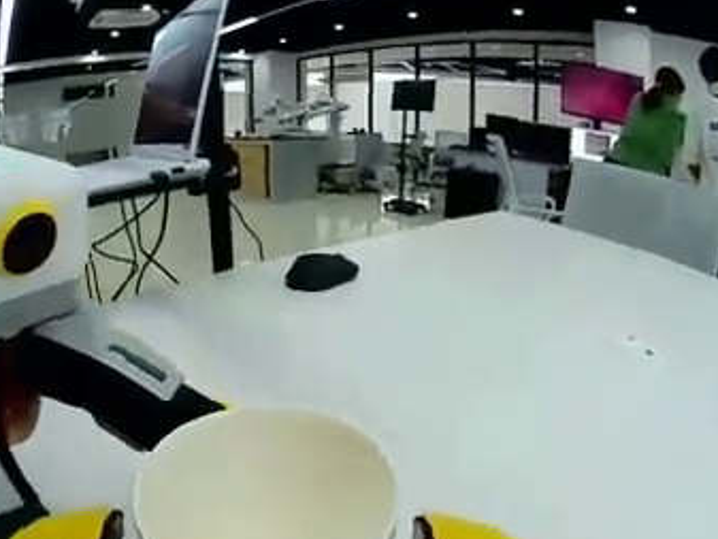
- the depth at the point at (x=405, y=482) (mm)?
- It's 260 mm away.
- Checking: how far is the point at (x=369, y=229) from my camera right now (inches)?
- Estimated at 157.7 in.
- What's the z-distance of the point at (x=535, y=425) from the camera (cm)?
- The point at (x=535, y=425) sits about 32.3 cm away.
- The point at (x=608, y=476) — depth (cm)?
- The camera is 26.4 cm from the point at (x=608, y=476).
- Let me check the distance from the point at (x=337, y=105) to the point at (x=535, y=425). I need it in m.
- ~5.285 m
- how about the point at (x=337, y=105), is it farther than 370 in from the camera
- No.
